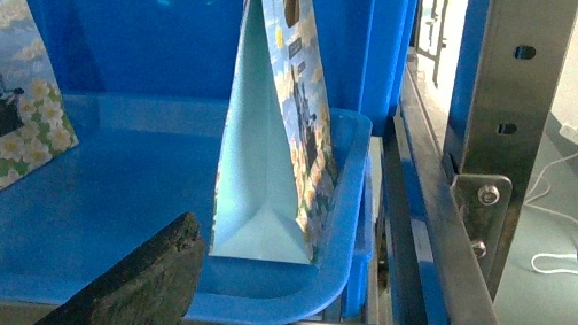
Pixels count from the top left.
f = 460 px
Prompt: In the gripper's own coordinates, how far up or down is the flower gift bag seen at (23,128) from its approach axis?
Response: Down 9.8 cm

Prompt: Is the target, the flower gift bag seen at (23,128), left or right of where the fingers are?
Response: left

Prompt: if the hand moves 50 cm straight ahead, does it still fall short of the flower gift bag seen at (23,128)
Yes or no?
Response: No

